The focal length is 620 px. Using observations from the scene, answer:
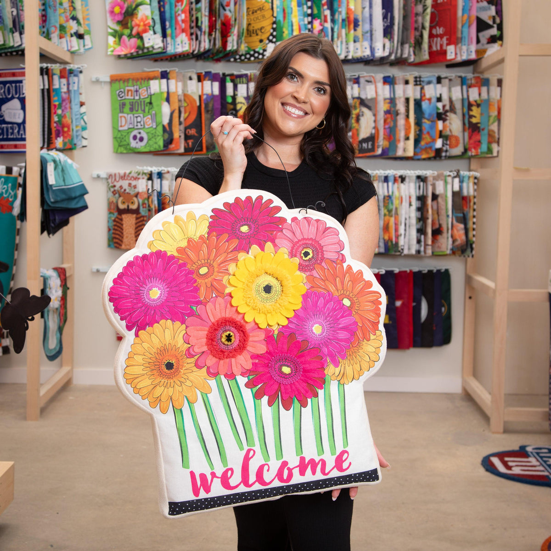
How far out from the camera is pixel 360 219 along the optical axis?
1427 millimetres

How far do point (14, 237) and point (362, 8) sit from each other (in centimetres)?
233

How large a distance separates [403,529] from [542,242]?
2118 mm

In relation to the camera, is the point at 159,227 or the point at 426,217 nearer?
the point at 159,227

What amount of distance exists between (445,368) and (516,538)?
181 cm

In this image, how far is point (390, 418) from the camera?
3436mm

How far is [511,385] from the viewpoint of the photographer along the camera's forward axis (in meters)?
3.83

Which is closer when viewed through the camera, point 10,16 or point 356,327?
point 356,327

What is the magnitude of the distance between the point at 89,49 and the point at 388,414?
276 cm

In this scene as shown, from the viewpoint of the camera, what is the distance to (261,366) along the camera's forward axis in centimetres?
120

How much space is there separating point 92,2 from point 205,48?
889 mm

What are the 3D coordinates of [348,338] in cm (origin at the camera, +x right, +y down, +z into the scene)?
(15, 13, 124)

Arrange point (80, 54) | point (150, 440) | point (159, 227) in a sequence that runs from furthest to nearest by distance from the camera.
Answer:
point (80, 54)
point (150, 440)
point (159, 227)

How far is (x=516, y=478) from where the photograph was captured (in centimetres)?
267

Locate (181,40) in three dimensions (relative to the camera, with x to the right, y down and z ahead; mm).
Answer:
(-510, -1271, 3340)

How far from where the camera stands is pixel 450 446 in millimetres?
3043

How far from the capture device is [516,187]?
3.66 meters

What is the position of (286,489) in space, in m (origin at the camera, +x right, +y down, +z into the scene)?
(0.02, 0.41, 1.19)

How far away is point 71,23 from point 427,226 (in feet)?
7.60

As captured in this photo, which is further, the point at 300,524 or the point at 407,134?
the point at 407,134

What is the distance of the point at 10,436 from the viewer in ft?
9.99

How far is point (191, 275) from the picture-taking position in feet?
3.87

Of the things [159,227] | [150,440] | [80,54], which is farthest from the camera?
[80,54]
